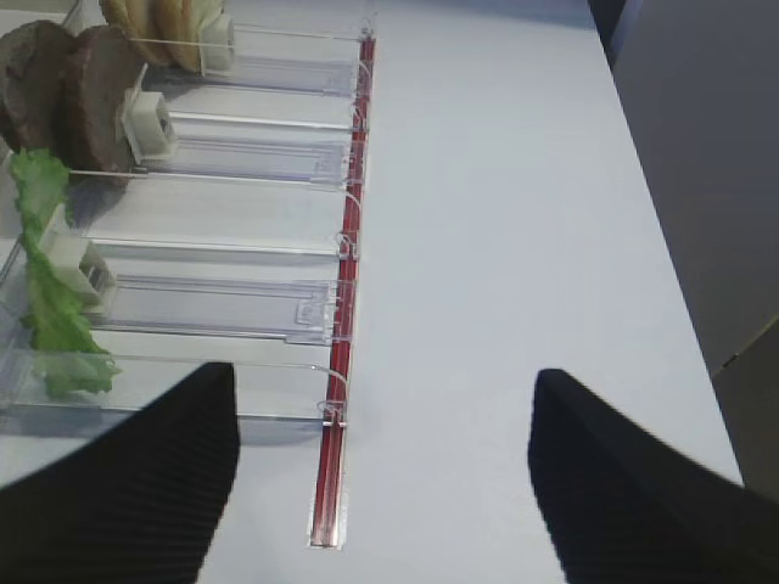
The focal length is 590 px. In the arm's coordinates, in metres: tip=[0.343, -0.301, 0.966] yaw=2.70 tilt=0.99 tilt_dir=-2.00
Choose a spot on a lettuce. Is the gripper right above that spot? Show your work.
Lettuce: at (57, 321)
Where the gripper would land: (394, 559)
Gap right in the picture ≈ -0.156 m
Gap up in the picture ≈ 0.092 m
Picture right, in the arm's axes = (cos(yaw), sin(yaw)) = (cos(2.70), sin(2.70)) = (-0.904, 0.427)
Picture up, in the arm's axes = (-sin(yaw), cos(yaw)) = (-0.427, -0.904)
Move = gap right × picture right + gap up × picture up = -0.156 × (-0.904, 0.427) + 0.092 × (-0.427, -0.904) = (0.102, -0.150) m
Goal = tip + move = (0.343, -0.301) + (0.102, -0.150) = (0.445, -0.451) m
Length of the move = √(0.102² + (-0.150)²) = 0.181 m
Lined up (within 0.02 m)? 0.181 ≥ 0.02, so no
